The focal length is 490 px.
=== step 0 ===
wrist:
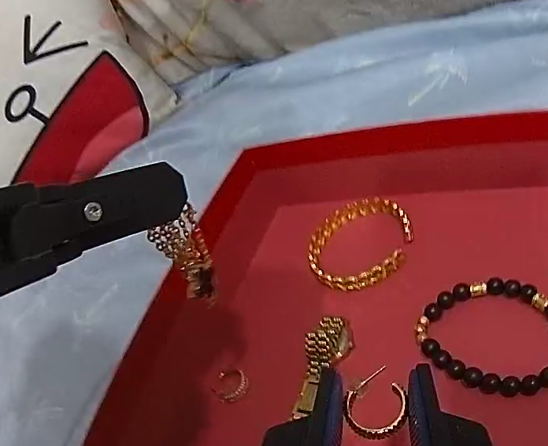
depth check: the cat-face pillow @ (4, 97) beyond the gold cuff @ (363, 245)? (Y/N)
Y.
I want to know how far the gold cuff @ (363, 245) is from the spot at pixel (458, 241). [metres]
0.052 meters.
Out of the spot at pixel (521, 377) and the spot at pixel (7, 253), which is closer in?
The spot at pixel (7, 253).
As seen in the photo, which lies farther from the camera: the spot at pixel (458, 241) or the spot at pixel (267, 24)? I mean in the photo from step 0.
The spot at pixel (267, 24).
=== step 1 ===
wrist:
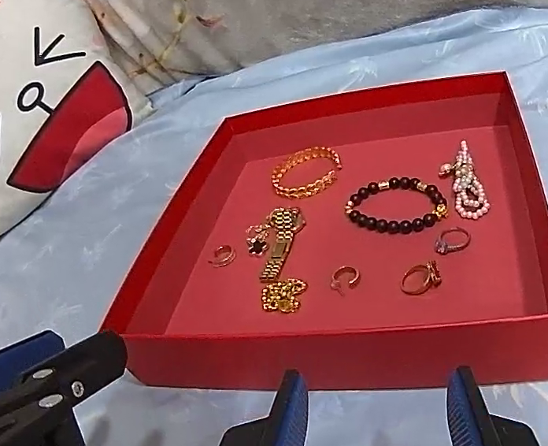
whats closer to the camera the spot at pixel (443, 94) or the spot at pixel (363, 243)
The spot at pixel (363, 243).
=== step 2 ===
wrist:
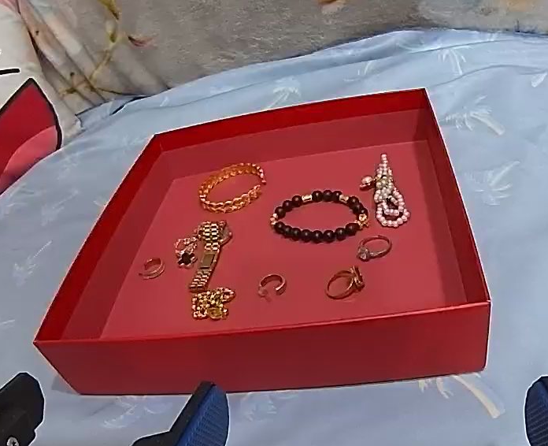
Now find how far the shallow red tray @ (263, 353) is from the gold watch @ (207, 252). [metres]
0.137 meters.
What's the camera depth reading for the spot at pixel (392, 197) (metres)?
0.336 meters.
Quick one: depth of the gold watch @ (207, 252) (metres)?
0.348 meters.
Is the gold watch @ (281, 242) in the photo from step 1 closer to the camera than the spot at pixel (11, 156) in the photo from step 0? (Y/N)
Y.
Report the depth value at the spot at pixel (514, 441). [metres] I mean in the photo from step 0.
0.151 meters.
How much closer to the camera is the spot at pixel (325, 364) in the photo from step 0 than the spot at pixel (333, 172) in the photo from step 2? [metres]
0.181 meters.
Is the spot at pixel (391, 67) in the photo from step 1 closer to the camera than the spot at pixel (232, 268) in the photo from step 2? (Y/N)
N.
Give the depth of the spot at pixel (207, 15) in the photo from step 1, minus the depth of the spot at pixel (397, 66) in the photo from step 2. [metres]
0.127 meters.
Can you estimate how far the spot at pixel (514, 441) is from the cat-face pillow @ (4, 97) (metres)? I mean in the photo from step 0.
0.511 meters.
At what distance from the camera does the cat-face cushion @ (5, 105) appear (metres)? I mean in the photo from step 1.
0.527 meters.
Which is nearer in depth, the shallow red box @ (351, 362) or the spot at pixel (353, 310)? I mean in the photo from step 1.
The shallow red box @ (351, 362).
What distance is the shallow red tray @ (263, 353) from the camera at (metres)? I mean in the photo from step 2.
0.224 meters.
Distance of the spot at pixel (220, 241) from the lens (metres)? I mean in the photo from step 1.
0.371 meters.
